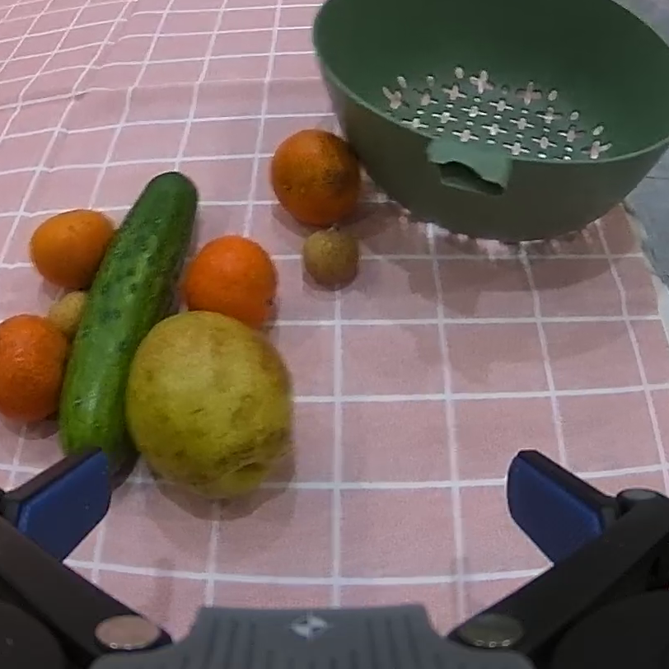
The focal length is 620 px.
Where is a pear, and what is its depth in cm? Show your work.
Position in the image: (210, 403)
Edges: (130, 369), (291, 439)
Size in the image = √((291 − 130)² + (439 − 369)²) = 176 px
Physical size ≈ 6.0 cm
Distance = focal length × physical size / size in the image = 620 × 6.0 / 176 = 21.1 cm
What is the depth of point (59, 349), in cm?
24.2
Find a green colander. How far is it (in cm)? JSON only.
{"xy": [501, 114], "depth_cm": 35.8}
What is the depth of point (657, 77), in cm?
27.8
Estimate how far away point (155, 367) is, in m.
0.200
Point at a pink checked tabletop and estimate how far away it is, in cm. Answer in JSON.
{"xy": [402, 412], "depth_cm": 25.0}
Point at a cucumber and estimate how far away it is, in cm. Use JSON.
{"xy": [129, 303], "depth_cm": 24.6}
